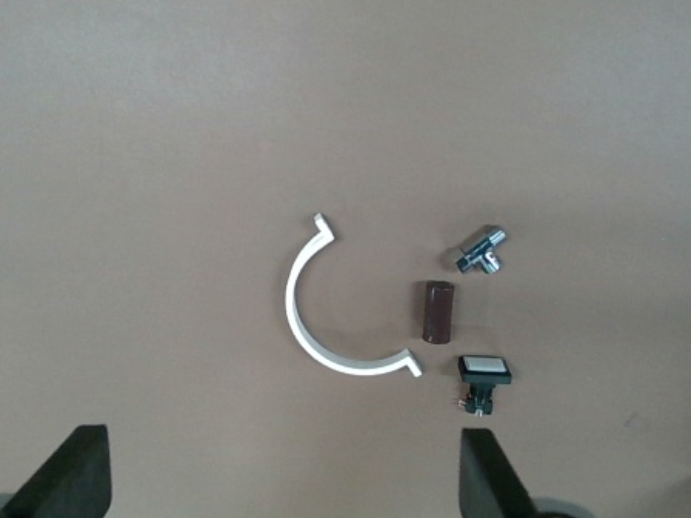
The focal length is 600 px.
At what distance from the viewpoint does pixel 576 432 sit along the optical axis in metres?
0.678

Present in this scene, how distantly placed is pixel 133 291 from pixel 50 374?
142 mm

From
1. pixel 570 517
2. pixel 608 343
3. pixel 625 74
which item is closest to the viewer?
pixel 570 517

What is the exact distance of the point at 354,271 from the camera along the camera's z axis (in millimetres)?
634

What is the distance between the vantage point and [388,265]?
633 mm

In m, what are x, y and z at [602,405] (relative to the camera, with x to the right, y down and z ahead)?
(0.282, 0.160, 0.670)

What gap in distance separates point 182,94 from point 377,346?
0.335 metres

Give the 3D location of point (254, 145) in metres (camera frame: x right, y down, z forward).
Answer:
(-0.093, -0.117, 0.603)

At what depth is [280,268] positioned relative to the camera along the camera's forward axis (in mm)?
633

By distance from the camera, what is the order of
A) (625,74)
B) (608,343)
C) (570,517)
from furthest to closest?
(608,343)
(625,74)
(570,517)

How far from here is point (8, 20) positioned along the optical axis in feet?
1.878

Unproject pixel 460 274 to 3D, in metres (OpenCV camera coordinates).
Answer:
(0.121, 0.016, 0.635)

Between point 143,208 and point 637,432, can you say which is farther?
point 637,432

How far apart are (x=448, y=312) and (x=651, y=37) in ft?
1.097

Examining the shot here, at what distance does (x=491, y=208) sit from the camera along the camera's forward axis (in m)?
0.619

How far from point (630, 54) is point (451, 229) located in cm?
24.2

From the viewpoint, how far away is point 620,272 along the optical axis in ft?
2.084

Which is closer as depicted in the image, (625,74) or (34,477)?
(34,477)

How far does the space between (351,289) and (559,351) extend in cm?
23.5

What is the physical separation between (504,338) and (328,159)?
0.270 metres

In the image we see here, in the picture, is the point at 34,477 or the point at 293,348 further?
the point at 293,348

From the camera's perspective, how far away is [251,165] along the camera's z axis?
608 millimetres

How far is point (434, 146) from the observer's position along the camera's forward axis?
23.79 inches
